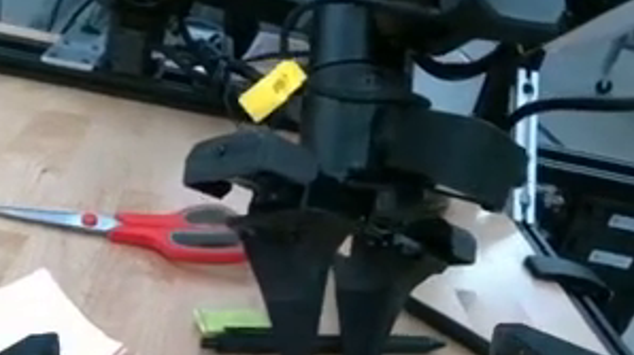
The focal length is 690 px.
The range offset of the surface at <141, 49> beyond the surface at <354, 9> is 30.9 cm.
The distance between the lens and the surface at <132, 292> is 37.5 cm.
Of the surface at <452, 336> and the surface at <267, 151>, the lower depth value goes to the surface at <267, 151>.
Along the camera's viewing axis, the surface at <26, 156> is 49.1 cm out.
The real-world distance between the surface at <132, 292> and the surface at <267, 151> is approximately 14.0 cm.
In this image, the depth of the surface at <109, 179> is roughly 49.1 cm.
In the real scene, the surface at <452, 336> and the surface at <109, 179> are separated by 25.9 cm, point to point.
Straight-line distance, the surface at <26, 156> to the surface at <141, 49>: 20.5 cm.
